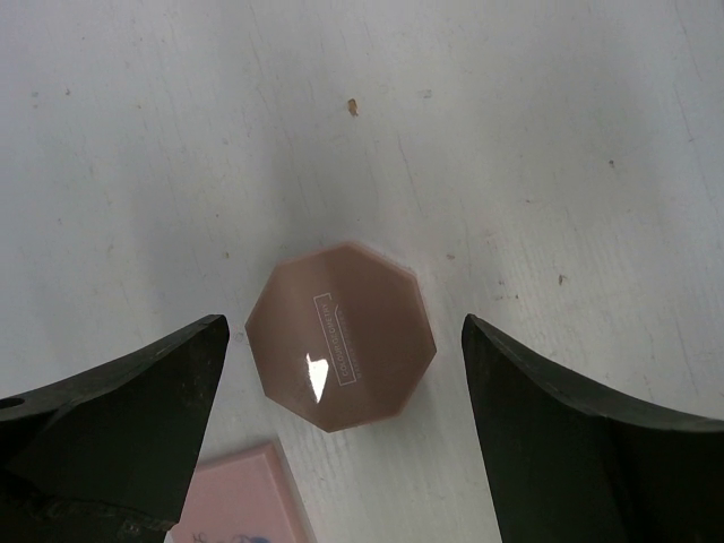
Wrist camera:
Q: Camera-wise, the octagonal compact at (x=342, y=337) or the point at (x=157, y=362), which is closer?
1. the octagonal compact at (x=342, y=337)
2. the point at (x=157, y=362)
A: 2
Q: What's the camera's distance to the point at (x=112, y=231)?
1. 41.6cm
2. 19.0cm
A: 2
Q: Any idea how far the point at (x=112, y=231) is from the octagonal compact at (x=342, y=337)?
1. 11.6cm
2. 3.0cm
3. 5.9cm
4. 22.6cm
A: 1
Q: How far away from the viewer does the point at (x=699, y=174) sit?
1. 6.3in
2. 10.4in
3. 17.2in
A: 1
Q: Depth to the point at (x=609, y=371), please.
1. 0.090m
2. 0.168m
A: 2
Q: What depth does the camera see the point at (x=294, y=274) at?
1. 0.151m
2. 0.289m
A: 1
